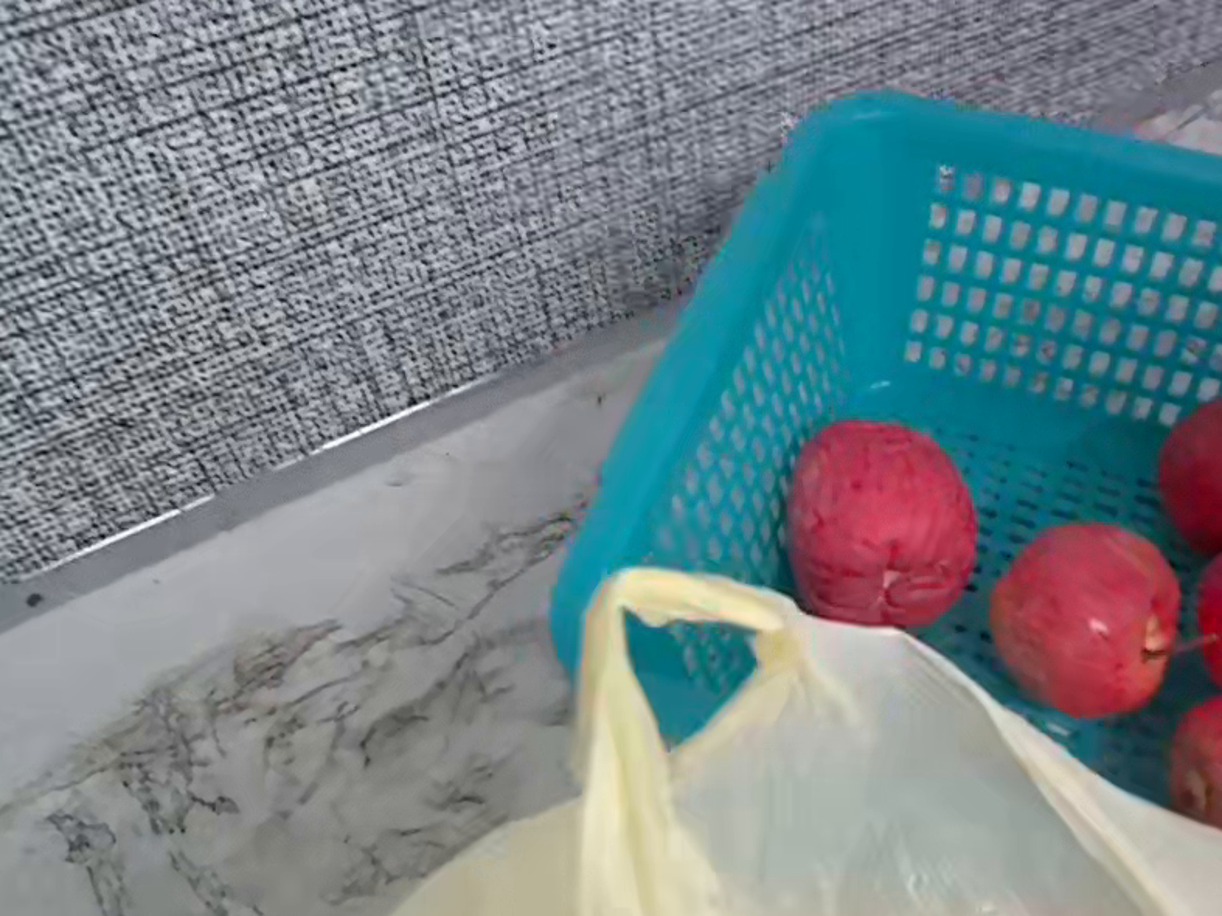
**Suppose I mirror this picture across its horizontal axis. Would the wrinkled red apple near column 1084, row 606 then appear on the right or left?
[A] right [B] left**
[A]

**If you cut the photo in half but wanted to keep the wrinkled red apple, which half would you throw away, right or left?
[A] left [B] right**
[A]

